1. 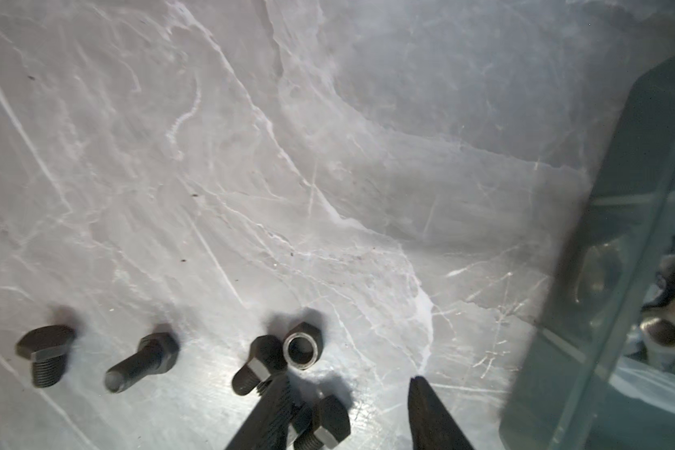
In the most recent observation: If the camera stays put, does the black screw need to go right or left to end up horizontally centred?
right
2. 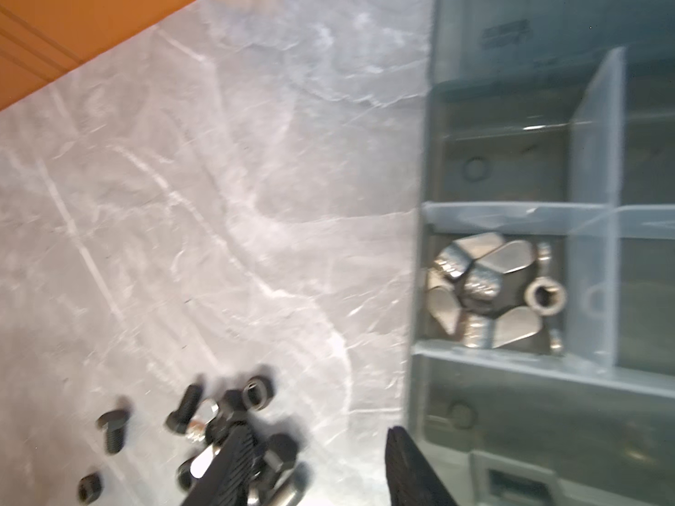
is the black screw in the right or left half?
left
